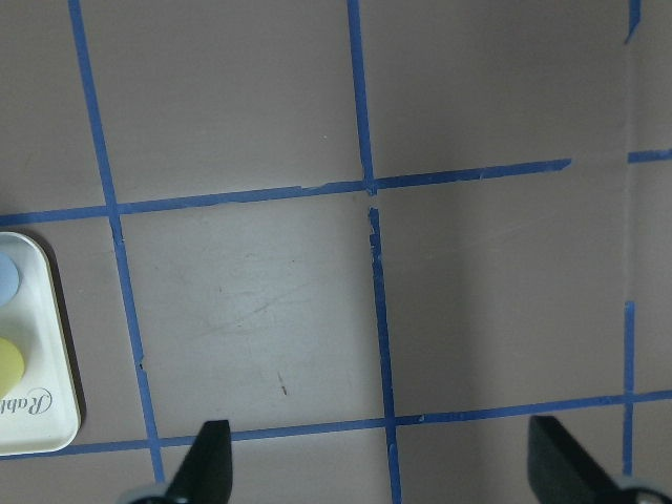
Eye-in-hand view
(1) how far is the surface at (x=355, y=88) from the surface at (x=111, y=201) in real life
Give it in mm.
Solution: Roughly 246mm
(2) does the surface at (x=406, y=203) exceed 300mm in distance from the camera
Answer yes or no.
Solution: Yes
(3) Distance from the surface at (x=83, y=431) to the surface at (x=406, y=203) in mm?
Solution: Roughly 398mm
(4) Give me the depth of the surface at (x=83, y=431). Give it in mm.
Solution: Roughly 495mm
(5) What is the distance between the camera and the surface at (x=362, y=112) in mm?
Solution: Roughly 437mm
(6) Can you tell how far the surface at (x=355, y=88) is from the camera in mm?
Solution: Roughly 433mm
